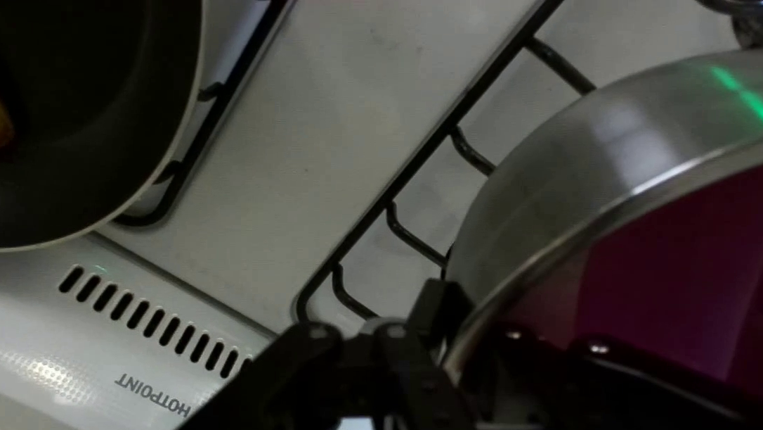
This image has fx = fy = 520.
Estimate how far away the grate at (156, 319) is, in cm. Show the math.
Real size ≈ 2.2 cm
Edges: (146, 339), (162, 308)
Apparent size = √((162 - 146)² + (339 - 308)²) = 35 px
Depth = focal length × real size / apparent size = 520 × 2.2 / 35 = 32.7 cm
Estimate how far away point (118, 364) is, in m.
0.305
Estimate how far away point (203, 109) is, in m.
0.295
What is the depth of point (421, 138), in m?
0.295
